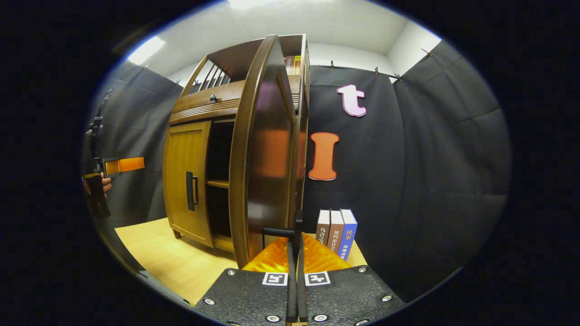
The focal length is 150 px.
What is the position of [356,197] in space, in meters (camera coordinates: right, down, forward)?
(0.401, 0.213, 0.806)

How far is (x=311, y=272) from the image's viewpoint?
67mm

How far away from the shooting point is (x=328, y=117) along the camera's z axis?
2.736 ft

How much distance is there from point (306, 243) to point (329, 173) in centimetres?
75.1

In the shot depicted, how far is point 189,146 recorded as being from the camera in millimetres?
429

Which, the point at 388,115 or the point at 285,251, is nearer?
the point at 285,251

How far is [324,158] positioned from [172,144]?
79.2 centimetres

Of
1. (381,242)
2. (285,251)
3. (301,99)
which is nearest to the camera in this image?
(285,251)

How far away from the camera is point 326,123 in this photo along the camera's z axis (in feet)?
2.741

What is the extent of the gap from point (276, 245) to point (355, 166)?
2.668 feet

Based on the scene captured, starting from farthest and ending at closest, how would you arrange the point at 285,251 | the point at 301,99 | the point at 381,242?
1. the point at 381,242
2. the point at 301,99
3. the point at 285,251

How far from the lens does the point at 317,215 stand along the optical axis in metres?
0.839

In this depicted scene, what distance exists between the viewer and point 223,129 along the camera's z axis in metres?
0.501

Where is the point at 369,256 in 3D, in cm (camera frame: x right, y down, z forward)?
(57.8, 75.5, 75.6)

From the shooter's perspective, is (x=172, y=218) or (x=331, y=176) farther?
(x=331, y=176)

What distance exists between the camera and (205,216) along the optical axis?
0.421m

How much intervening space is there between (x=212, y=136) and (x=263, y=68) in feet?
1.298

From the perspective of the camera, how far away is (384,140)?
0.780m

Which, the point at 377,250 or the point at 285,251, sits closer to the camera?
the point at 285,251

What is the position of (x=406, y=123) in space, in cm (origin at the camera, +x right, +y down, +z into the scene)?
(81.6, -34.2, 73.5)

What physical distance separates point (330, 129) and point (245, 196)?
2.683 feet

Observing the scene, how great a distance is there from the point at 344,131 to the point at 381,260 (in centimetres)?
114.6

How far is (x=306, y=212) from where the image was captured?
84.8 centimetres
